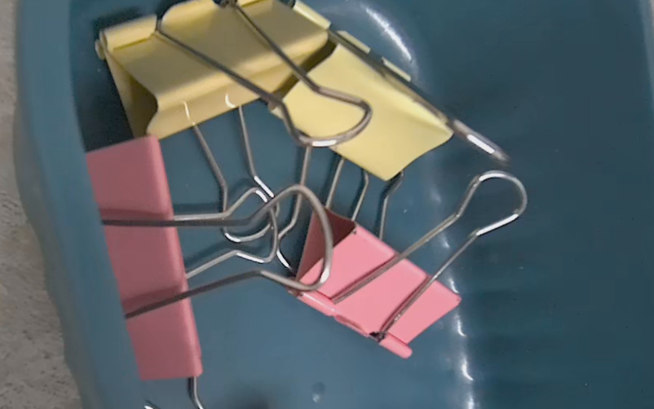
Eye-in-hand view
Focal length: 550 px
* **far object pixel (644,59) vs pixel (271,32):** Pixel (644,59).
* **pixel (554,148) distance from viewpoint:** 20.3 centimeters.
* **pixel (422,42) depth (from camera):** 20.7 centimeters.
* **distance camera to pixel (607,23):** 18.7 centimeters.
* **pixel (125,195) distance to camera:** 13.0 centimeters.
